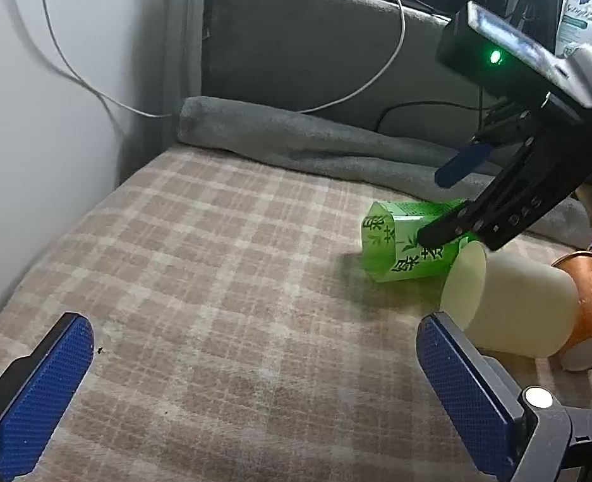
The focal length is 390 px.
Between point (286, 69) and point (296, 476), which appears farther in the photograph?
point (286, 69)

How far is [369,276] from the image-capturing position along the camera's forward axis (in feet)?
1.017

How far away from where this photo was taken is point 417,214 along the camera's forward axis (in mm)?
283

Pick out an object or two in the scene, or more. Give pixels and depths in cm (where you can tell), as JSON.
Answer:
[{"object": "cream cup", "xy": [510, 308], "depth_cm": 22.6}, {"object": "orange cup", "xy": [585, 308]}, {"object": "green cup", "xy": [402, 245], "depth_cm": 27.3}, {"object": "grey blanket", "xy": [326, 143], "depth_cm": 41.0}]

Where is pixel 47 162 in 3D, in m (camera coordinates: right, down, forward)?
(-0.214, -0.064, 0.281)

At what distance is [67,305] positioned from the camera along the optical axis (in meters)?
0.222

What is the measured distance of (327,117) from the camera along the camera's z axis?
443 millimetres

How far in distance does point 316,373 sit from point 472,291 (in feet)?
0.376

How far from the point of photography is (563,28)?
0.485 m

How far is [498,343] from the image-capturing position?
0.240 m

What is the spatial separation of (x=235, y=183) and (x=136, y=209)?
103mm

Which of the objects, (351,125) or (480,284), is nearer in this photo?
(480,284)

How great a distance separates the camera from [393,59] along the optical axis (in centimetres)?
38.8

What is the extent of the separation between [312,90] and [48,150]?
293mm

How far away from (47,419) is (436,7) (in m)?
1.274

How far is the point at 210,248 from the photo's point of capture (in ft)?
0.978

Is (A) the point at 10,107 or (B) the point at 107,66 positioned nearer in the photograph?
(A) the point at 10,107

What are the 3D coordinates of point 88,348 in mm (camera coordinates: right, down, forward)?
(-60, 33, 99)
